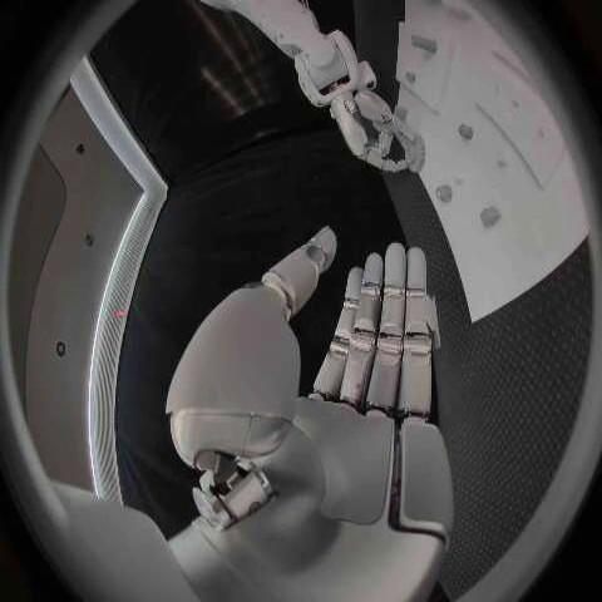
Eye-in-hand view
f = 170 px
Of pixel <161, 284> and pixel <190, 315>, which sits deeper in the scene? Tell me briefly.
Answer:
Checking pixel <161, 284> against pixel <190, 315>, the farther from the camera turns out to be pixel <161, 284>.
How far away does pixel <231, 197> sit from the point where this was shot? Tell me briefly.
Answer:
The camera is separated from pixel <231, 197> by 98.9 centimetres.
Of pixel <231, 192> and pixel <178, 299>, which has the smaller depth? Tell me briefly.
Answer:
Measured from the camera, the closer of pixel <231, 192> and pixel <178, 299> is pixel <178, 299>.
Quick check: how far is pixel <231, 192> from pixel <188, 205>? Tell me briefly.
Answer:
Pixel <188, 205> lies at a distance from pixel <231, 192> of about 42.2 centimetres.
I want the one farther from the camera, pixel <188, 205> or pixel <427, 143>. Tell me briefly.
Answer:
Between pixel <188, 205> and pixel <427, 143>, the greater distance from the camera belongs to pixel <188, 205>.
